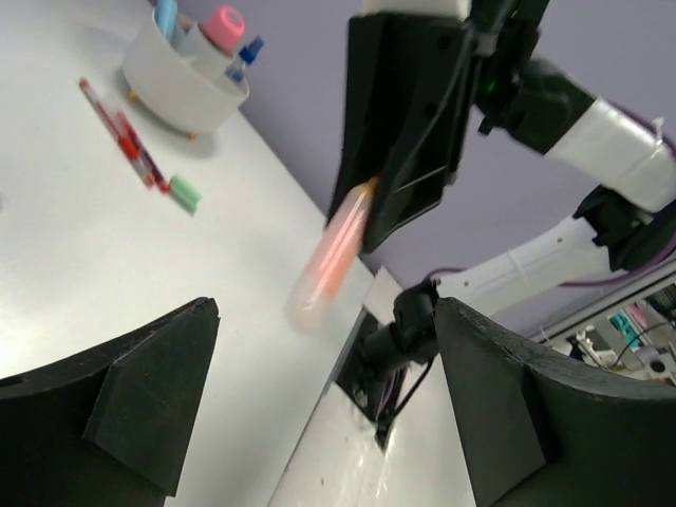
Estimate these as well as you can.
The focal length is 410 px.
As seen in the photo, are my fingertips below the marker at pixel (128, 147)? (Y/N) Y
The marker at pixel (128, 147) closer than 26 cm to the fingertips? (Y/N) N
